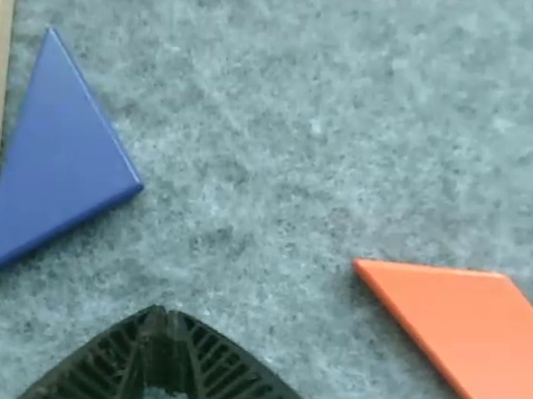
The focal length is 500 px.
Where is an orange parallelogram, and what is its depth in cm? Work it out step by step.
Position in the image: (468, 336)
Endpoints: (429, 360), (516, 287)
Apparent span = sqrt((516 - 429)^2 + (360 - 287)^2) = 114 px
True span: about 2.7 cm
Depth = focal length * true span / apparent span = 500 * 2.7 / 114 = 11.8 cm
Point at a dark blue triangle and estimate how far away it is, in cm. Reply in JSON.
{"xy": [50, 159], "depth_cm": 12.3}
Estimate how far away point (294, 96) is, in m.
0.135
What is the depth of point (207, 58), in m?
0.136
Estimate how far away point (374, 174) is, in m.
0.134
